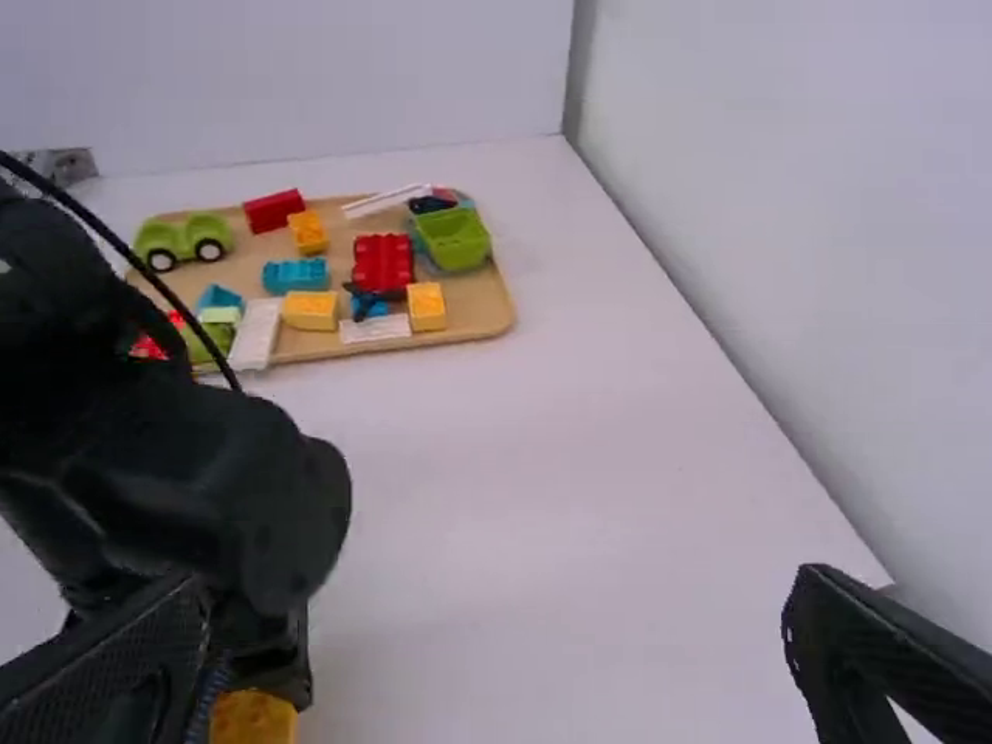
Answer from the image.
Given the gripper's current pointing direction, how far ahead of the fingertips is the yellow block at (251, 718)?
[A] 12.9 cm
[B] 9.0 cm
-> A
Using the camera on my hand, how far up or down is the yellow block at (251, 718) from where I point?
[A] 21.6 cm down
[B] 21.6 cm up
-> A
How far apart sideways are the gripper tips and the yellow block at (251, 718), and in what direction?
[A] 12.6 cm to the left
[B] 12.6 cm to the right
-> A
